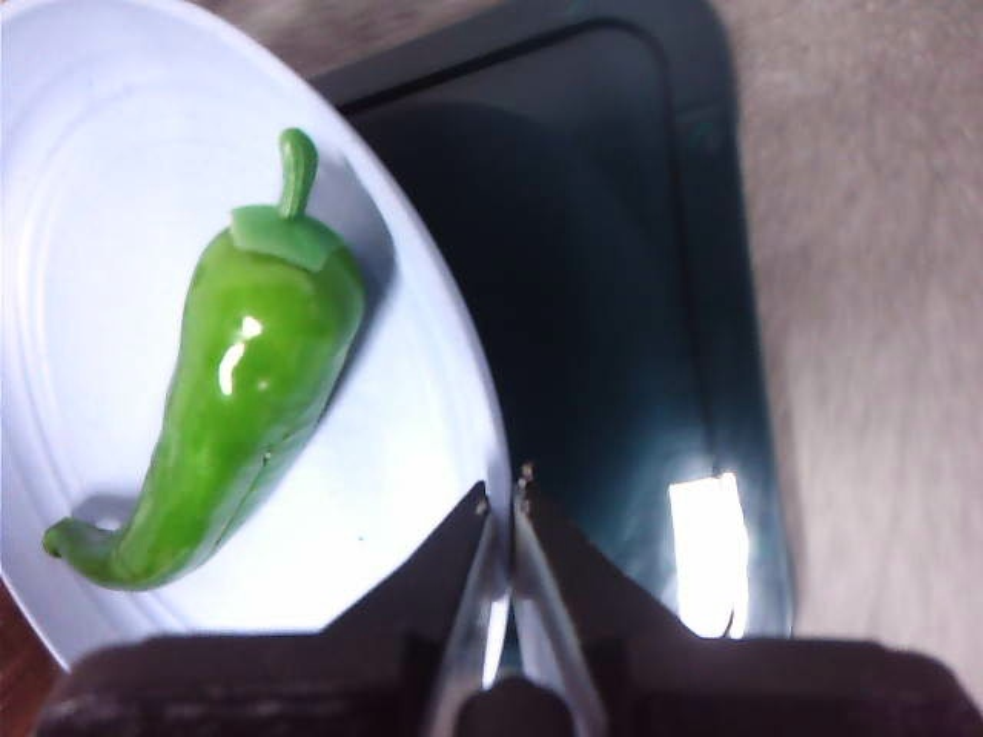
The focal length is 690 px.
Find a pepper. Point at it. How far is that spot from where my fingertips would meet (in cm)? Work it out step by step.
Where the fingertips would meet: at (503, 499), depth: about 13.4 cm
Pepper: at (248, 399), depth: about 14.8 cm
Forward = object depth - fingertip depth = 14.8 - 13.4 = 1.4 cm
Right of the fingertips: about -5.5 cm
Down from the fingertips: about -1.9 cm
Total distance = sqrt(forward^2 + right^2 + down^2) = sqrt(1.4^2 + (-5.5)^2 + (-1.9)^2) = 6.0 cm
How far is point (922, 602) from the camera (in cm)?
14.7
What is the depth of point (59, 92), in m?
0.16
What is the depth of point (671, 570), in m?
0.17
